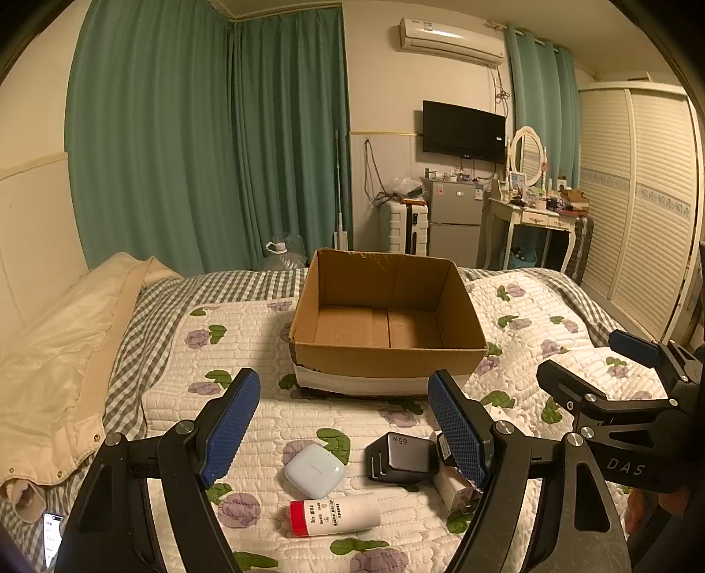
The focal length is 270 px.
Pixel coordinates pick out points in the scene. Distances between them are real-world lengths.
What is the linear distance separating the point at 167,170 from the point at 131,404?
1.276 meters

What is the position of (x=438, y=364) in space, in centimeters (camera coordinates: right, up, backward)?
(10.2, -6.7, -27.1)

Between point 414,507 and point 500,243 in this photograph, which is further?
point 500,243

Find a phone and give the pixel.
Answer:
[54,535]

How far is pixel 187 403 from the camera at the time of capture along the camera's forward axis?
0.908 feet

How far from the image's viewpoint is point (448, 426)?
8.7 centimetres

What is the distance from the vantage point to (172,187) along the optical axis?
111.5 cm

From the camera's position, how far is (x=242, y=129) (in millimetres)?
1755

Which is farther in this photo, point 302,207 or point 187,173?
point 302,207

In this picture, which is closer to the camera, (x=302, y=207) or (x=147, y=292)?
(x=147, y=292)

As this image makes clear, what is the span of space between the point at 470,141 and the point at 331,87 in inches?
46.42

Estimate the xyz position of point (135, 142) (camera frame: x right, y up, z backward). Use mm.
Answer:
(-922, 712, -782)

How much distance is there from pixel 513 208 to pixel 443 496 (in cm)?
192.8

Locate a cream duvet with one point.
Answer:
(57, 366)

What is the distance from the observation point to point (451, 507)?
19.3 centimetres

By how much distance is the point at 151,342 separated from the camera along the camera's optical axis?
0.376 m

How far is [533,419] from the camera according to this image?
0.266 metres

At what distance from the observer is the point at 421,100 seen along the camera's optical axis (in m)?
1.623

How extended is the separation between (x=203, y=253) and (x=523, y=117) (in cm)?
270.1

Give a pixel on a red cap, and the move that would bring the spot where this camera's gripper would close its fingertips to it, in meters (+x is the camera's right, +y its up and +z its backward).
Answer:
[298,519], offset (-0.036, -0.145, -0.037)

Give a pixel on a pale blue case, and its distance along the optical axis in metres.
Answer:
(314, 470), 0.213 metres
